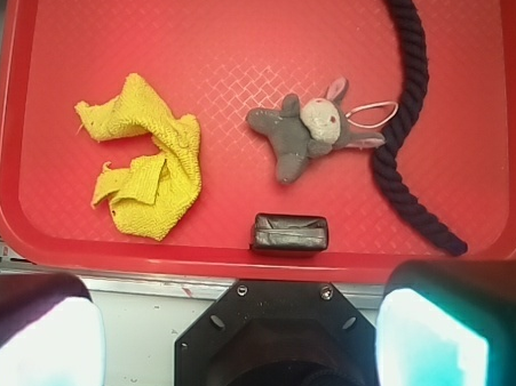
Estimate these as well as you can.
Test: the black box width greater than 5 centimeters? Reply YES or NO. NO
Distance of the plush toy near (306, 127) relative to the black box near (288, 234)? 7.3 centimeters
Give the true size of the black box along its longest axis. 4.8 centimeters
